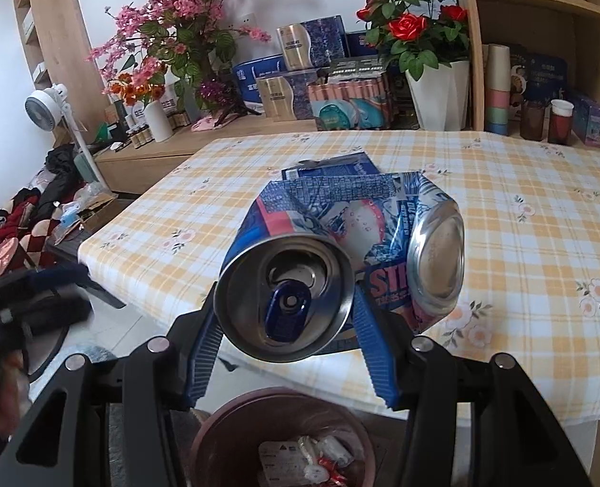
If you measured straight from pixel <142, 383> to pixel <515, 317> with a ruler, what would you get?
[A] 32.4 cm
[B] 65.5 cm
A
Give the depth of pixel <142, 383> relative to the camera.
[A] 9.4 cm
[B] 6.1 cm
B
whether pixel <302, 56> is farther from the viewer than pixel <515, 317>
[A] No
[B] Yes
B
Tell me how far it is between pixel <135, 293> and pixel <302, 56>.
[A] 82.3 cm
[B] 172.9 cm
[C] 363.2 cm
[D] 39.2 cm
A
Does pixel <276, 2> appear closer to the camera than pixel <399, 358> in this picture?
[A] No
[B] Yes
A
